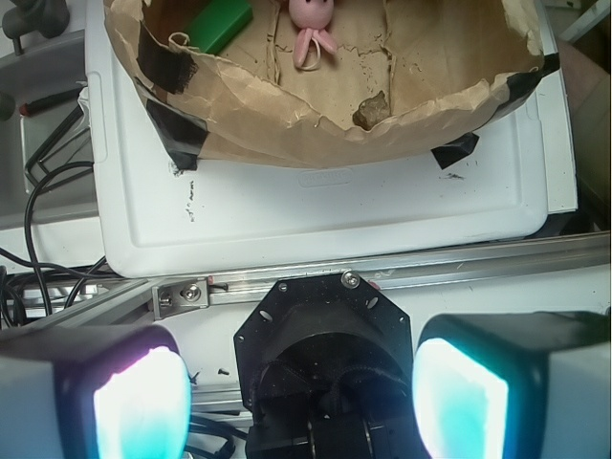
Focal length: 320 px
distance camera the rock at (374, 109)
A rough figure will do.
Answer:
10 inches
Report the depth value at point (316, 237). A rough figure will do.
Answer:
10 inches
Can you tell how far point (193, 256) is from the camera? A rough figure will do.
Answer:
10 inches
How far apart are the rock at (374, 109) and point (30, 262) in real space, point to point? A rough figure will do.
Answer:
13 inches
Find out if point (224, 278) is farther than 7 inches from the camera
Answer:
yes
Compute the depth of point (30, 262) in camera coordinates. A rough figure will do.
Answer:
11 inches
